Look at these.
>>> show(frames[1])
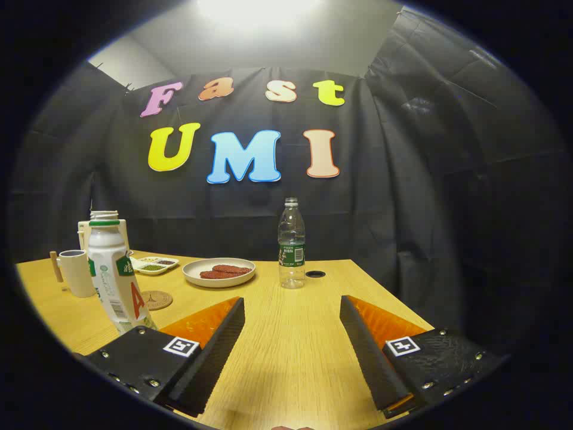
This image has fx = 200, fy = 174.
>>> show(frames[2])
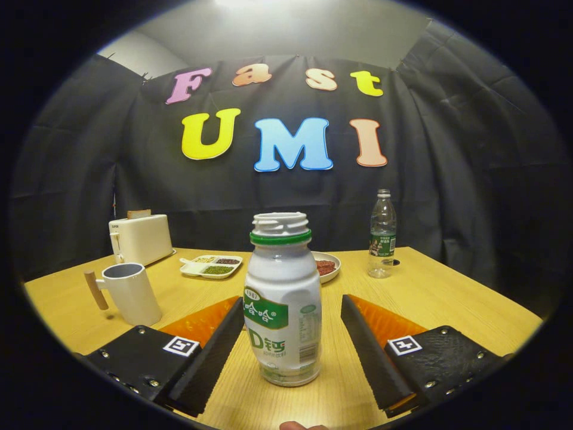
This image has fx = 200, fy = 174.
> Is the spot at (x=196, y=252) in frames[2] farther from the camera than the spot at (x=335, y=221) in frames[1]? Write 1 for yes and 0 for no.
0
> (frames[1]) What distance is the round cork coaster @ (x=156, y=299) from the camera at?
29.4 cm
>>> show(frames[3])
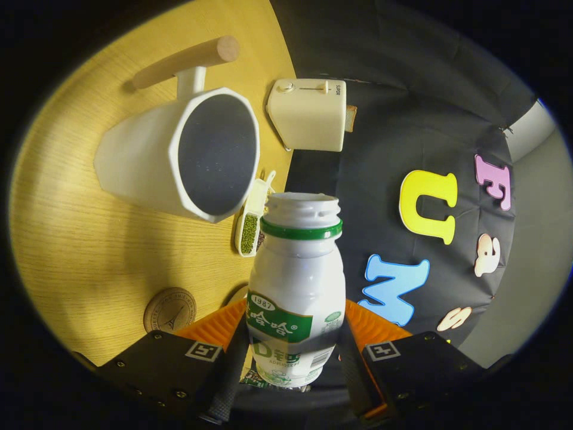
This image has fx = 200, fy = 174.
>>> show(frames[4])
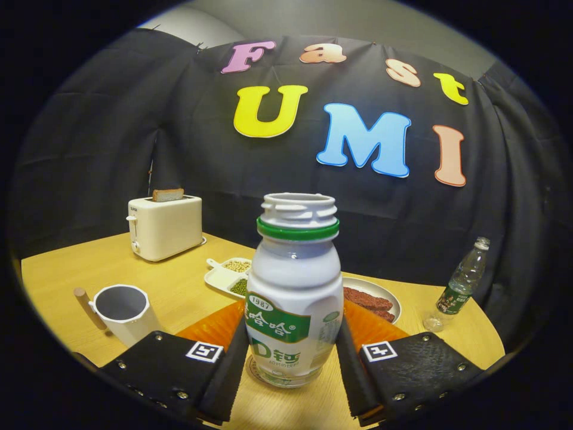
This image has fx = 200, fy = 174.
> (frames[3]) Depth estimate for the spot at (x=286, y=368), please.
9.2 cm
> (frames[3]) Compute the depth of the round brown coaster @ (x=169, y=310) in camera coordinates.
17.7 cm
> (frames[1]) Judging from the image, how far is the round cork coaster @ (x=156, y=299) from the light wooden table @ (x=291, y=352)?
29.1 cm
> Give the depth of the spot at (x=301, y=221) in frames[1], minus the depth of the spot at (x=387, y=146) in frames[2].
-38.7 cm
